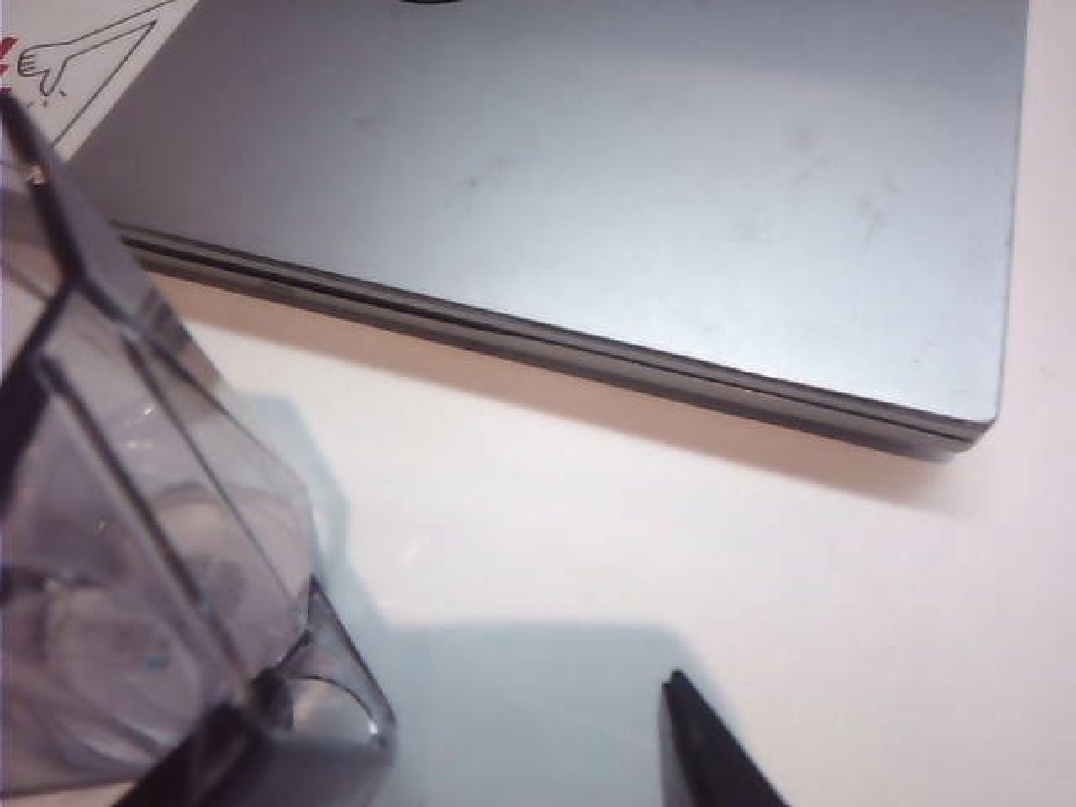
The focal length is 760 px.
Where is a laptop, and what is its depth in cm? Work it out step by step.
Pixel: (733, 205)
Endpoints: (118, 226), (1011, 226)
Apparent span = 1011 - 118 = 893 px
Actual span ≈ 20.8 cm
Depth = focal length * actual span / apparent span = 760 * 20.8 / 893 = 17.7 cm
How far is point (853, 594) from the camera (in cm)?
15.4
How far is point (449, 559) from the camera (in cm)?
16.2
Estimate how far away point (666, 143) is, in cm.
18.7
